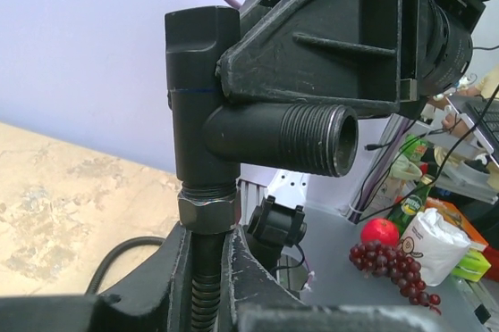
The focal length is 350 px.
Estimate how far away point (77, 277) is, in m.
0.514
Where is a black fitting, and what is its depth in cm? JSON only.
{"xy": [309, 138], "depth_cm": 9.4}
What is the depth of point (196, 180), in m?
0.122
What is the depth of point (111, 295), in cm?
7.3
